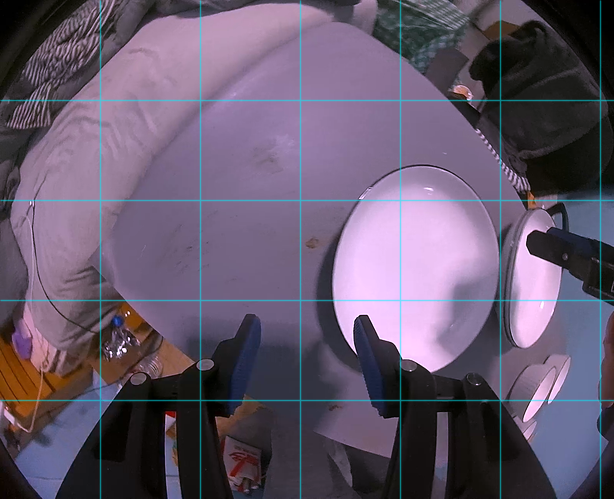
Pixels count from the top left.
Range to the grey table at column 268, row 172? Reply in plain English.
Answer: Roughly 0.175 meters from the viewpoint.
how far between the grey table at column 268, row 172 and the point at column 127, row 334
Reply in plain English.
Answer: I get 0.774 meters.
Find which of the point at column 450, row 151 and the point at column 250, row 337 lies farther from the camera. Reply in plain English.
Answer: That's the point at column 450, row 151.
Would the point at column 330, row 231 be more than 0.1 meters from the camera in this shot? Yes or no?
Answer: yes
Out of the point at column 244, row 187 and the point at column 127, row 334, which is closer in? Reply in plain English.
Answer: Going with the point at column 244, row 187.
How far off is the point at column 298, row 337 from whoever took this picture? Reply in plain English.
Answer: It's roughly 0.186 meters from the lens.
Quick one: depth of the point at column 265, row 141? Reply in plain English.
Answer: It's roughly 0.173 meters from the lens.
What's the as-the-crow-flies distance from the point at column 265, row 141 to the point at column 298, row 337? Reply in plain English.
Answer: Somewhere around 0.162 meters.
